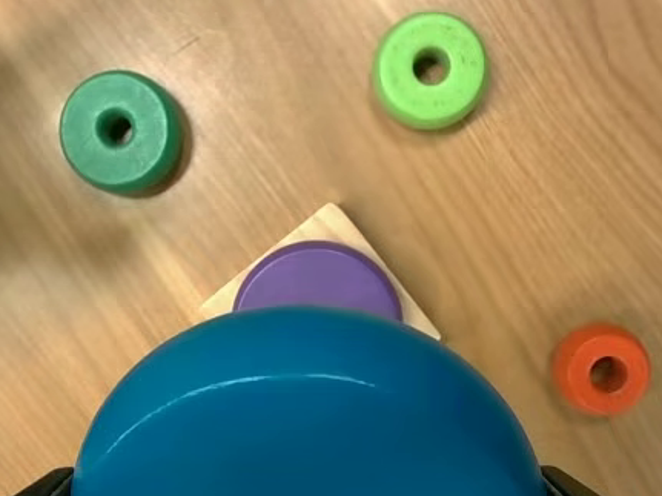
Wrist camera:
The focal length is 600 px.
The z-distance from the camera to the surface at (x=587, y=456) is 30.0 centimeters.
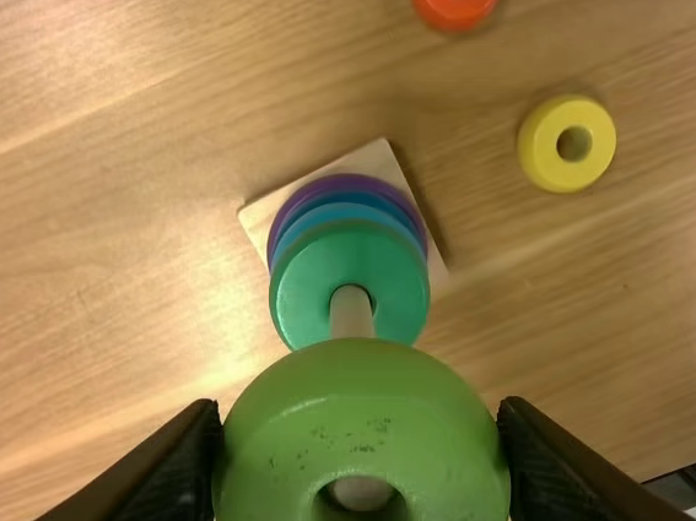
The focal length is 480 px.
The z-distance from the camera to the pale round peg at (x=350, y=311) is 14.5 centimeters.
